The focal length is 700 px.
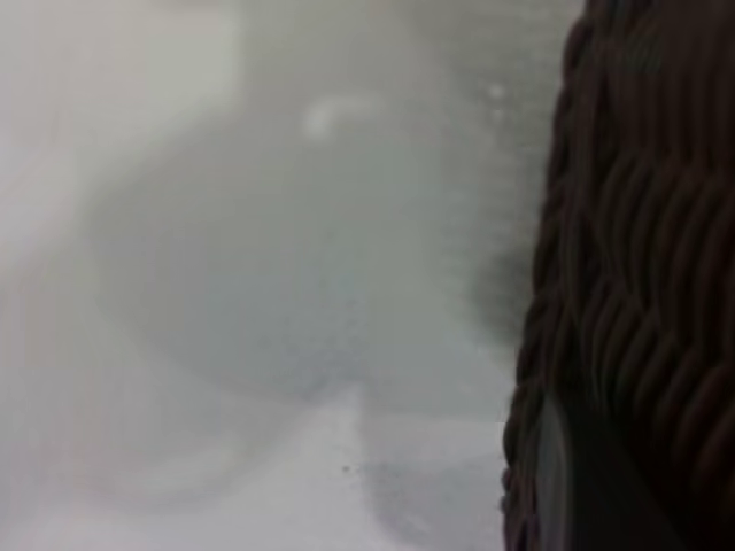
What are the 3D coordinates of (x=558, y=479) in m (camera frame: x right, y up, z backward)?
(0.026, -0.028, -0.102)

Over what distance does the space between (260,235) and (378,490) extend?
9.1 centimetres

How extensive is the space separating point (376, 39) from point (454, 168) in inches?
1.59

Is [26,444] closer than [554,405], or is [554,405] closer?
[554,405]

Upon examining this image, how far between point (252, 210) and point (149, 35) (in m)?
0.049

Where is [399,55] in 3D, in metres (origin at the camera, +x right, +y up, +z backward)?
(0.006, 0.059, -0.183)

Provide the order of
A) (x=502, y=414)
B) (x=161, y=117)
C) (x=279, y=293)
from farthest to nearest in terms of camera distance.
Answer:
(x=502, y=414) > (x=279, y=293) > (x=161, y=117)

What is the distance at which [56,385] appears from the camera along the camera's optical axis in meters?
0.191

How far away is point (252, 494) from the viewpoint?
8.42 inches

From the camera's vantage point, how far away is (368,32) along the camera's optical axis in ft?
0.588

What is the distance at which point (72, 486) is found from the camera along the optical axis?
0.201m

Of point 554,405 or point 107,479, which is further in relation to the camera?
point 107,479

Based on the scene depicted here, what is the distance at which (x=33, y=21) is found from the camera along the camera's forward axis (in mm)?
163

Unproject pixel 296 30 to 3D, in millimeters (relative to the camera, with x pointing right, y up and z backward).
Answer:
(-19, 63, -176)

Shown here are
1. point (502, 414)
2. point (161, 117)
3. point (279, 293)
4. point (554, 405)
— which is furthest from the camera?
point (502, 414)

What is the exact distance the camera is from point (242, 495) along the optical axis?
213mm

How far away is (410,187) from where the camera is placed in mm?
195

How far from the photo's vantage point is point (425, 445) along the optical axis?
22.2cm

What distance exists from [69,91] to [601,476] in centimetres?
14.6

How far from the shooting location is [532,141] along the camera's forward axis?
0.198m

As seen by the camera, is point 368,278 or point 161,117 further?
point 368,278

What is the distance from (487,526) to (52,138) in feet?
0.578
